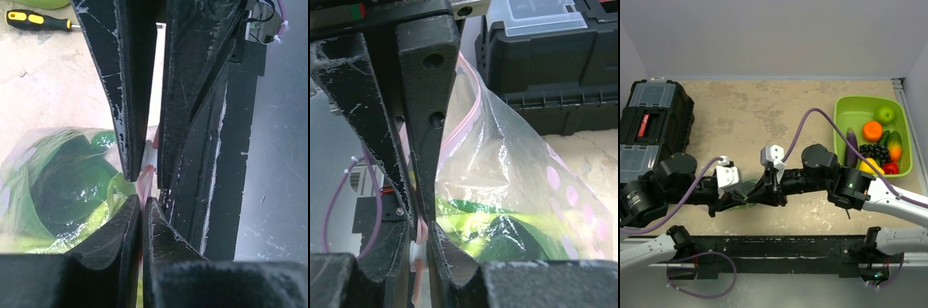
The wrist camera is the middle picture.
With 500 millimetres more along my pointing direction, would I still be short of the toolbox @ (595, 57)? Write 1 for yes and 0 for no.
0
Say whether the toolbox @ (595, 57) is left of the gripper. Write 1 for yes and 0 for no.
0
